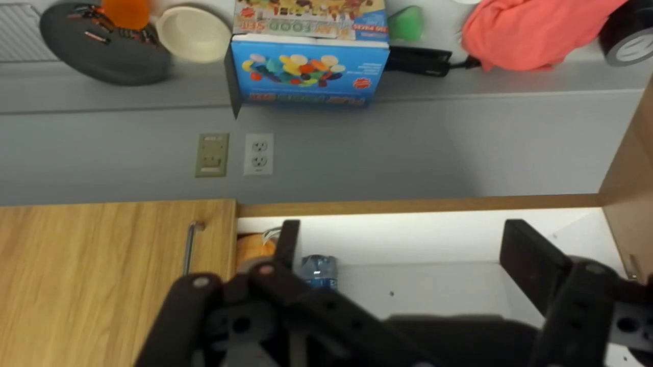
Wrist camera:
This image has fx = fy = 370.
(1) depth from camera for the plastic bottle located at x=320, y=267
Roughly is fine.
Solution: 57 cm.
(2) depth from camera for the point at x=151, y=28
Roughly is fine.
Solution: 81 cm.
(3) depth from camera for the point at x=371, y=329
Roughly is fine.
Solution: 8 cm.
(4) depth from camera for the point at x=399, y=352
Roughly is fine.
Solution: 7 cm.
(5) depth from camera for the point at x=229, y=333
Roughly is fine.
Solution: 11 cm.
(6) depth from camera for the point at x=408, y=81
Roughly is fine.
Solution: 92 cm.
